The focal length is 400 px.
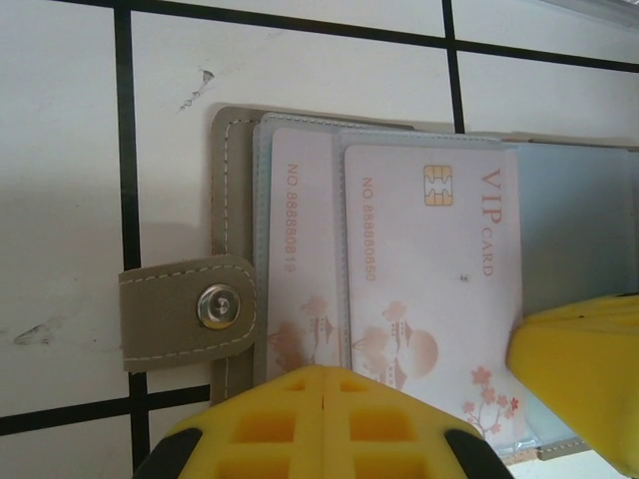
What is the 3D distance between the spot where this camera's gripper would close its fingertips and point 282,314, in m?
0.019

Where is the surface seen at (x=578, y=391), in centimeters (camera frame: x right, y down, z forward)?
(6.4, 3.7, 9.5)

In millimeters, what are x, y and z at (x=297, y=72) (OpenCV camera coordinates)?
(-6, -49, 113)

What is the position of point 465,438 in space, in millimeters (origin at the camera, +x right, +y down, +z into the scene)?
(23, 31, 61)

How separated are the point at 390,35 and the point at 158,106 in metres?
0.074

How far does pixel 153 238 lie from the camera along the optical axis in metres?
0.097

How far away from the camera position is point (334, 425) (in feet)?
0.214

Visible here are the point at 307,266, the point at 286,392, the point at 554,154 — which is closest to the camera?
the point at 286,392

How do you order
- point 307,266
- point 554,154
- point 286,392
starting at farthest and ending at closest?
point 554,154
point 307,266
point 286,392

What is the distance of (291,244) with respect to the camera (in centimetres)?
9.9

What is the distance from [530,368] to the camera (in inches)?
4.25

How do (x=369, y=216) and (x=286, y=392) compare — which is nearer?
(x=286, y=392)

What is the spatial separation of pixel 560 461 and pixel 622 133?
0.124 metres

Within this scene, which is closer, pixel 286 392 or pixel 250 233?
pixel 286 392

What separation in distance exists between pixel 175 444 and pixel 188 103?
8.0 centimetres

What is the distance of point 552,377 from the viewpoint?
0.102m

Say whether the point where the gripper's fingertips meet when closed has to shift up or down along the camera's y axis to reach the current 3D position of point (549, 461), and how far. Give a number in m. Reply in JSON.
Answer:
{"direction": "down", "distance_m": 0.038}

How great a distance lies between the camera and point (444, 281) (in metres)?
0.108

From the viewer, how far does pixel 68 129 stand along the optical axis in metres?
0.093

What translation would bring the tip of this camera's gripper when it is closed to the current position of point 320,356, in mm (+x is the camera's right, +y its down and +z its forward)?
(-1, -6, 4)

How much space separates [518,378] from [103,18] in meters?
0.146

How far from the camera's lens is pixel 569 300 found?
0.417 feet

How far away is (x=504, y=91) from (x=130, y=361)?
5.55 inches

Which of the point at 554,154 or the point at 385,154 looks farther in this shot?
the point at 554,154

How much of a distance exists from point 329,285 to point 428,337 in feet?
0.102

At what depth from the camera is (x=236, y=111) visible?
10.5 cm

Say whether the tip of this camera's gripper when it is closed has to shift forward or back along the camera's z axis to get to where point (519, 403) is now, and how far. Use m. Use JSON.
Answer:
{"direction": "forward", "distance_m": 0.022}
